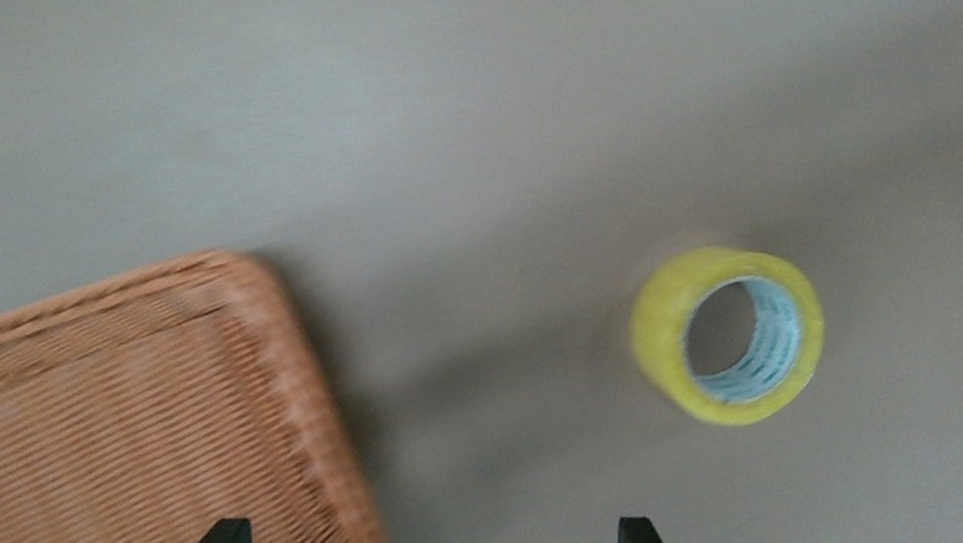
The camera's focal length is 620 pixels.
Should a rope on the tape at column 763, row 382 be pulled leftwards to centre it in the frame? Yes
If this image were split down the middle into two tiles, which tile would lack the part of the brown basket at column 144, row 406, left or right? Right
